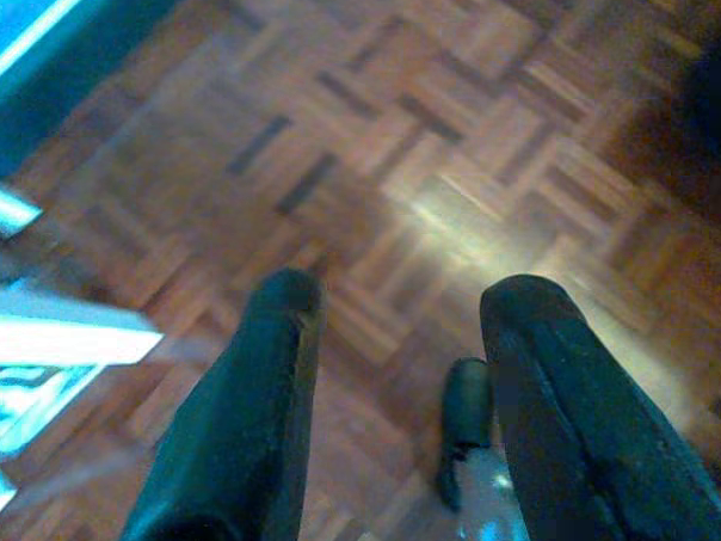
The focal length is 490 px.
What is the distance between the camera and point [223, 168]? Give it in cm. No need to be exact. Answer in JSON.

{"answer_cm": 75}

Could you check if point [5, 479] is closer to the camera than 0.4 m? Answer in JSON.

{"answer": false}

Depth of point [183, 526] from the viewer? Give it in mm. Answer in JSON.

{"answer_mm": 100}

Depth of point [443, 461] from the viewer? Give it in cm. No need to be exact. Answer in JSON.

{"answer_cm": 65}

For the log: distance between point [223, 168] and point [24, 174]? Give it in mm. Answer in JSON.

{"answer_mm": 331}

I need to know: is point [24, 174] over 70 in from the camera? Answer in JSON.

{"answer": false}

